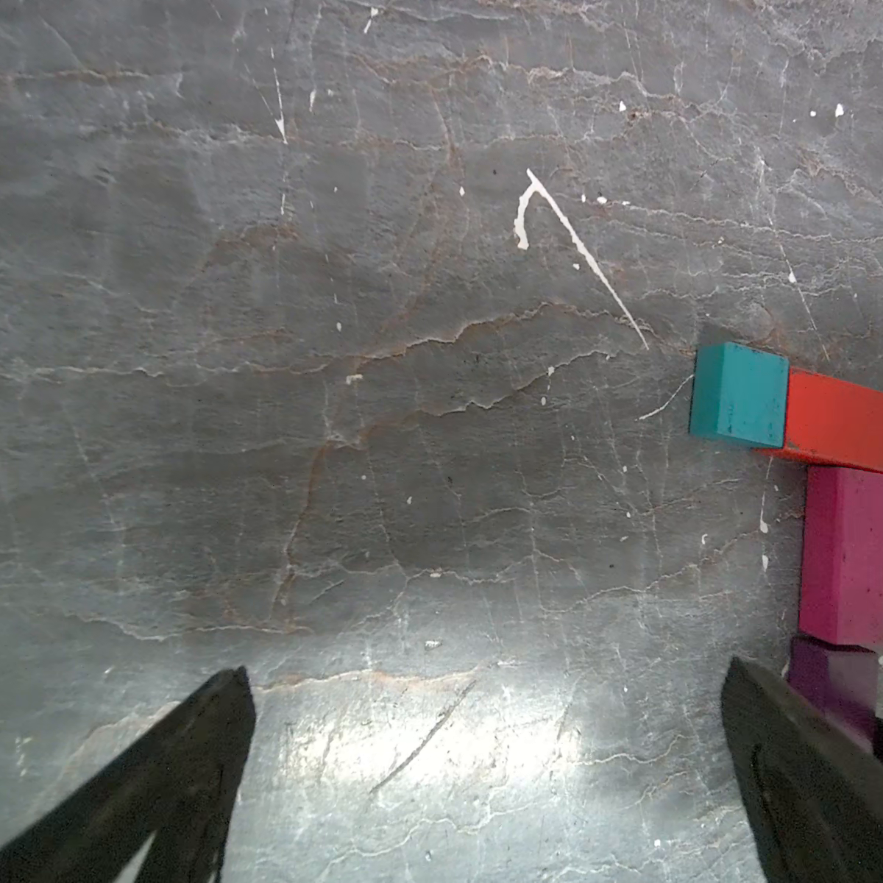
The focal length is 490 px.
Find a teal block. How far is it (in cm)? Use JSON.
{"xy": [742, 378], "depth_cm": 17.0}
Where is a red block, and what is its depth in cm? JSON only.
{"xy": [840, 418], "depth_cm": 18.3}
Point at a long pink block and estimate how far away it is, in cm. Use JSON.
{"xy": [845, 572], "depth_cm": 18.2}
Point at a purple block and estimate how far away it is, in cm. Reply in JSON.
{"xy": [831, 672], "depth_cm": 18.0}
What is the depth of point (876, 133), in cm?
22.0
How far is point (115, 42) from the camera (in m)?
0.128
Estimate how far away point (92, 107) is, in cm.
12.6
